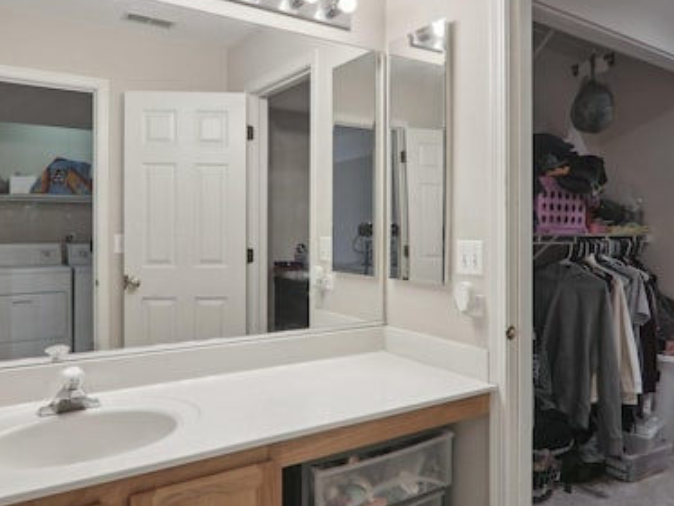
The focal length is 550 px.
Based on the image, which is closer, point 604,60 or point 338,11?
point 338,11

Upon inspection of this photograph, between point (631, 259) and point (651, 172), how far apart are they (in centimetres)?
56

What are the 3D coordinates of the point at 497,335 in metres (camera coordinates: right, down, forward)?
(0.52, 0.27, 1.78)

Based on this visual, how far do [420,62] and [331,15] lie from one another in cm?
39

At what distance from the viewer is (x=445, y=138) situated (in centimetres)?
195

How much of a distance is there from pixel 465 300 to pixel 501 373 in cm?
26

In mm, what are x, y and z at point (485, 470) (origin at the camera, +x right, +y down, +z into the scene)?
(503, 738, 1871)

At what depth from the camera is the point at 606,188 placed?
3.63 metres

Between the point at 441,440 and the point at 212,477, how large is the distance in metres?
0.86

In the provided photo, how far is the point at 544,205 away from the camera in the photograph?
278 cm

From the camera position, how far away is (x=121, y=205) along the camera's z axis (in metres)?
1.73

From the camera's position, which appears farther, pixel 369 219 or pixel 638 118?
pixel 638 118

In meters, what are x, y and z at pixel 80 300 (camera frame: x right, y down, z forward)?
(-0.78, 0.15, 1.66)

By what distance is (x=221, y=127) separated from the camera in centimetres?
190

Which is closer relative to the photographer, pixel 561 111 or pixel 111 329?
pixel 111 329

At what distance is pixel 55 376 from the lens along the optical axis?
1.59 metres

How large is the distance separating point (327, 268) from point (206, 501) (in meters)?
1.07

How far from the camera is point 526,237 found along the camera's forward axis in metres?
1.80

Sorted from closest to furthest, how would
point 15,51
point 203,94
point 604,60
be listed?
point 15,51
point 203,94
point 604,60

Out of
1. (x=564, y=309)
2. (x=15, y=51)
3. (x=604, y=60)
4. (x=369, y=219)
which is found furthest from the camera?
(x=604, y=60)

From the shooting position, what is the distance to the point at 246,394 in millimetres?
1672

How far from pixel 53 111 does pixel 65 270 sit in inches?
18.7

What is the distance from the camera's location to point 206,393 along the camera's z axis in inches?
66.2
